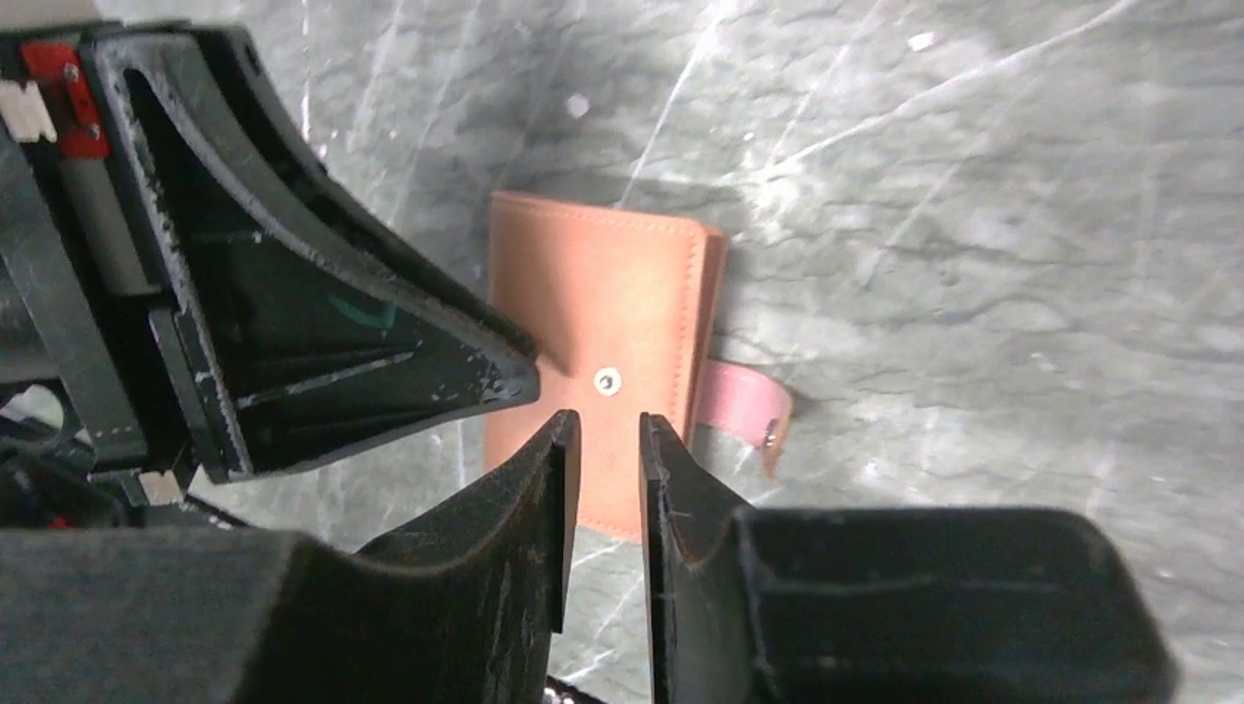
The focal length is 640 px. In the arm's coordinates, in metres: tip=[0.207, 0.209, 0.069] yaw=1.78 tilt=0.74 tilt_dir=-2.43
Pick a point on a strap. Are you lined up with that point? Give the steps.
Strap: at (744, 399)
Where the gripper would land if lowered straight down: (675, 379)
Offset right in the image: about 0.016 m
Offset up in the image: about -0.010 m
Image right, in the arm's axes = (cos(yaw), sin(yaw)) = (cos(1.78), sin(1.78)) = (-0.208, 0.978)
Image up, in the arm's axes = (-sin(yaw), cos(yaw)) = (-0.978, -0.208)
Move = offset right * image right + offset up * image up = 0.016 * (-0.208, 0.978) + (-0.010) * (-0.978, -0.208) = (0.006, 0.018) m
New position = tip + move = (0.207, 0.209) + (0.006, 0.018) = (0.213, 0.227) m
Length of the move = sqrt(0.006^2 + 0.018^2) = 0.019 m
Lined up (within 0.02 m)? 0.019 < 0.02, so yes
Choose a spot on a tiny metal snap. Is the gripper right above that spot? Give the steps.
Tiny metal snap: at (606, 380)
Where the gripper would land if lowered straight down: (675, 379)
Offset right in the image: about -0.023 m
Offset up in the image: about -0.003 m
Image right, in the arm's axes = (cos(yaw), sin(yaw)) = (cos(1.78), sin(1.78)) = (-0.208, 0.978)
Image up, in the arm's axes = (-sin(yaw), cos(yaw)) = (-0.978, -0.208)
Move = offset right * image right + offset up * image up = -0.023 * (-0.208, 0.978) + (-0.003) * (-0.978, -0.208) = (0.008, -0.022) m
New position = tip + move = (0.207, 0.209) + (0.008, -0.022) = (0.215, 0.187) m
Length of the move = sqrt(0.008^2 + (-0.022)^2) = 0.023 m
Lined up (within 0.02 m)? 0.023 >= 0.02, so no
